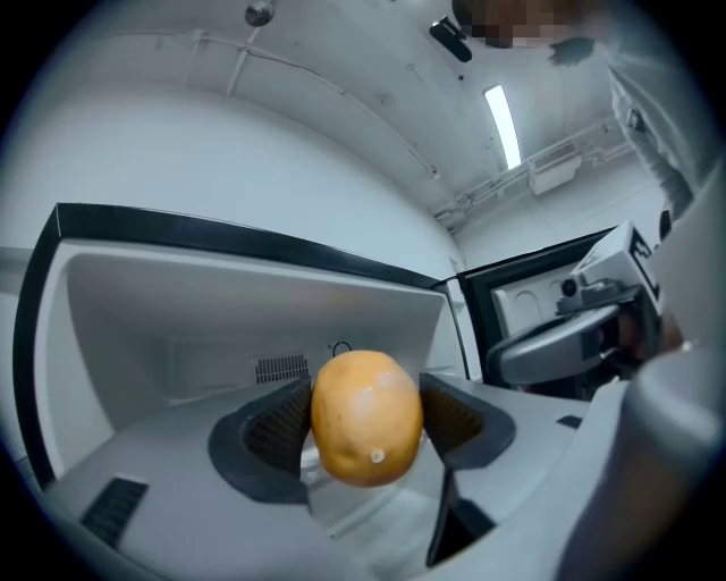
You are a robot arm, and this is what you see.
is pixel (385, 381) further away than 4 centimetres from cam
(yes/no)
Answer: Yes
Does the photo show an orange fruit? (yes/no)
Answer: Yes
